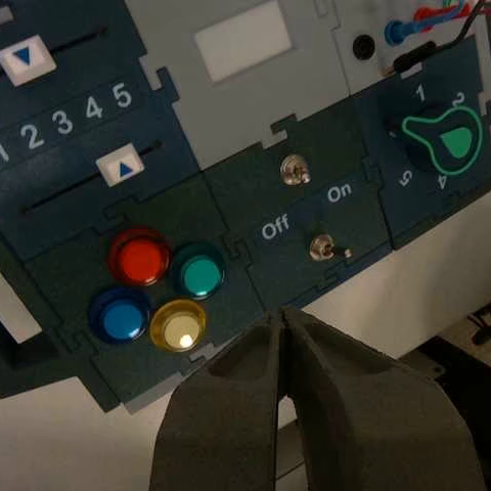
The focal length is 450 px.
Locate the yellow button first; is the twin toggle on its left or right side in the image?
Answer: Right
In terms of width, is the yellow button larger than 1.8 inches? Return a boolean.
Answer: False
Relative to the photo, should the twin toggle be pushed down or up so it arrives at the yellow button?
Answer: Down
